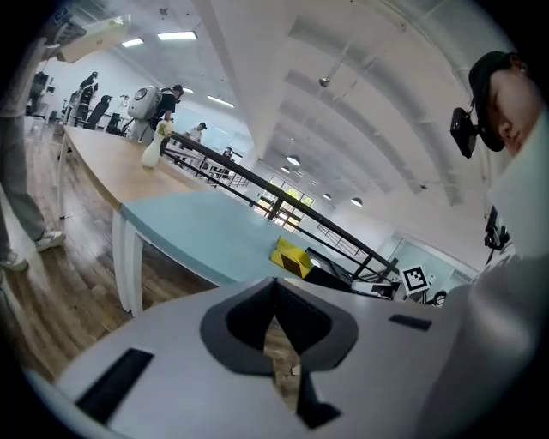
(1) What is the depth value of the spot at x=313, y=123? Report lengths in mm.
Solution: 3564 millimeters
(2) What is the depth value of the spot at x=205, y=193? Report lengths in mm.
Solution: 838 millimeters
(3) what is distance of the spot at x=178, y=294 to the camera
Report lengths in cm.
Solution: 78.8 centimeters
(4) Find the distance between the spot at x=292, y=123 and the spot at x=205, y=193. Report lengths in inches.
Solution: 186.6 inches
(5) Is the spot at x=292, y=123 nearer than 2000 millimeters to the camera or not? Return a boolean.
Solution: False
